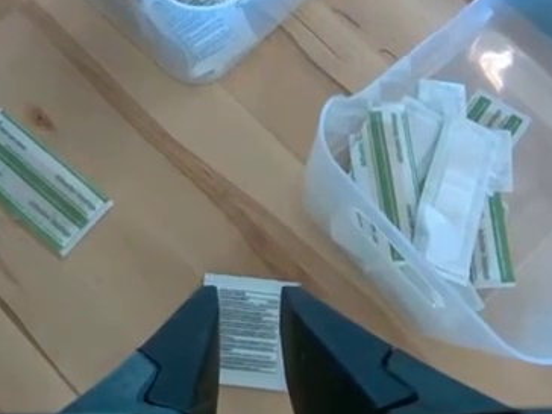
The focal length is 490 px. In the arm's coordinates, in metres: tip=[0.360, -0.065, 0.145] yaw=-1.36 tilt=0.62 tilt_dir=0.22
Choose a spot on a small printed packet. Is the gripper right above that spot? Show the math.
Small printed packet: at (249, 331)
Where the gripper would land: (235, 341)
Offset right in the image ~ 0.007 m
Offset up in the image ~ 0.005 m
Image right, in the arm's axes = (cos(yaw), sin(yaw)) = (cos(-1.36), sin(-1.36)) = (0.209, -0.978)
Image up, in the arm's axes = (-sin(yaw), cos(yaw)) = (0.978, 0.209)
Move = offset right * image right + offset up * image up = 0.007 * (0.209, -0.978) + 0.005 * (0.978, 0.209) = (0.006, -0.006) m
Goal = tip + move = (0.360, -0.065) + (0.006, -0.006) = (0.366, -0.071) m
Length of the move = sqrt(0.006**2 + (-0.006)**2) = 0.008 m
Lined up (within 0.02 m)? 0.008 < 0.02, so yes
